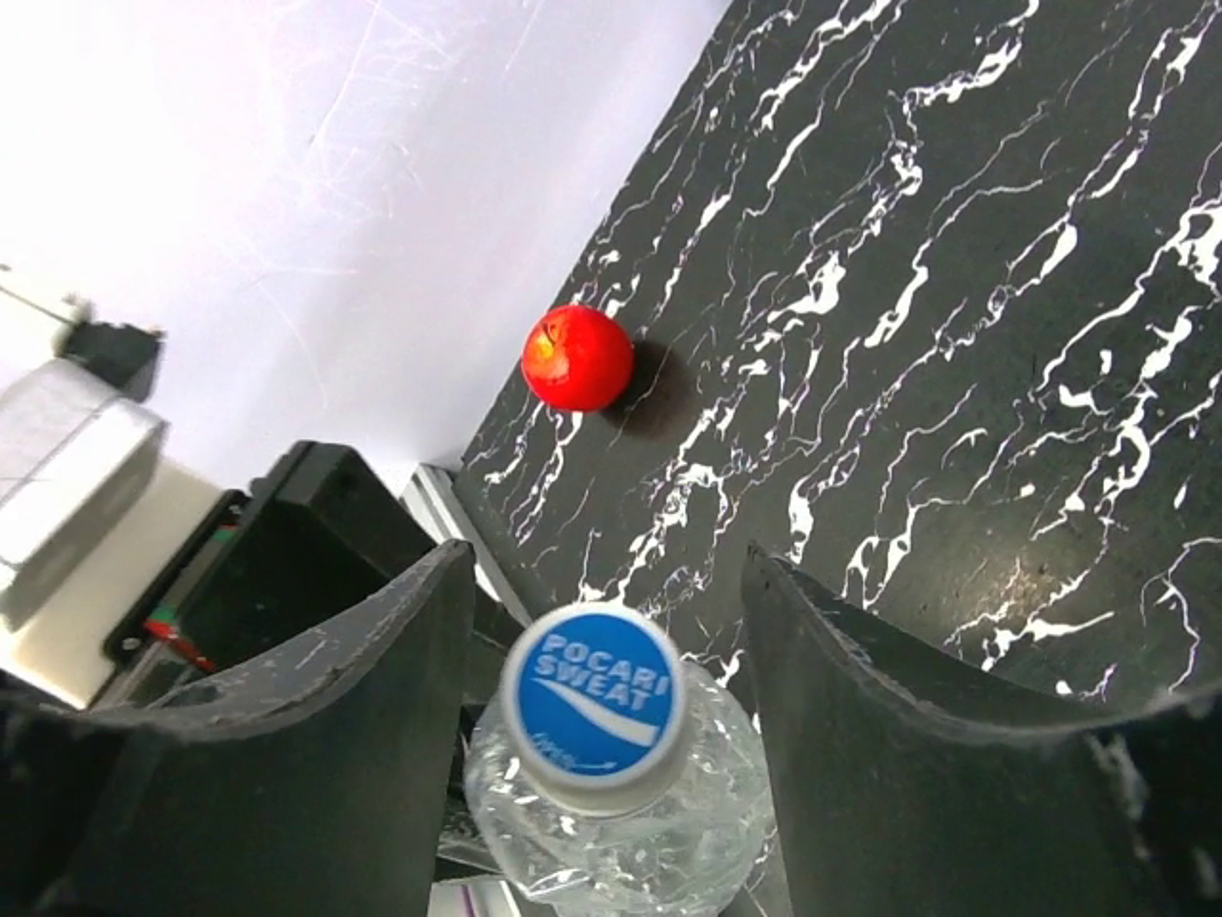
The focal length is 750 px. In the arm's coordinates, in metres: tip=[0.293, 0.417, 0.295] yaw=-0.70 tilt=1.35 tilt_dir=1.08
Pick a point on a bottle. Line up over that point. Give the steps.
Bottle: pixel (621, 801)
Going straight down, the gripper lands at: (1041, 680)
Offset right in the picture: about 0.014 m (as if seen from straight overhead; perspective puts the point's pixel left of the landing spot)
Offset up in the picture: about -0.043 m
Picture right, in the arm's axes = (cos(yaw), sin(yaw)) = (cos(-0.70), sin(-0.70)) = (0.765, -0.644)
Picture up, in the arm's axes = (-sin(yaw), cos(yaw)) = (0.644, 0.765)
Move = offset right * picture right + offset up * picture up = 0.014 * (0.765, -0.644) + (-0.043) * (0.644, 0.765) = (-0.017, -0.042) m
Target = tip + move = (0.293, 0.417) + (-0.017, -0.042) = (0.276, 0.375) m
Distance to move = sqrt((-0.017)^2 + (-0.042)^2) = 0.045 m
Lined up before the move (within 0.02 m)? 0.045 >= 0.02, so no
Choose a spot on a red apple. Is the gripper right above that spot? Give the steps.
Red apple: pixel (579, 354)
Going straight down, the gripper lands at: (1041, 680)
Offset right in the picture: about -0.226 m
Offset up in the picture: about 0.234 m
Picture right, in the arm's axes = (cos(yaw), sin(yaw)) = (cos(-0.70), sin(-0.70)) = (0.765, -0.644)
Picture up, in the arm's axes = (-sin(yaw), cos(yaw)) = (0.644, 0.765)
Move = offset right * picture right + offset up * picture up = -0.226 * (0.765, -0.644) + 0.234 * (0.644, 0.765) = (-0.022, 0.325) m
Target = tip + move = (0.293, 0.417) + (-0.022, 0.325) = (0.271, 0.742) m
Distance to move = sqrt((-0.022)^2 + 0.325^2) = 0.326 m
Lined up (within 0.02 m)? 0.326 >= 0.02, so no
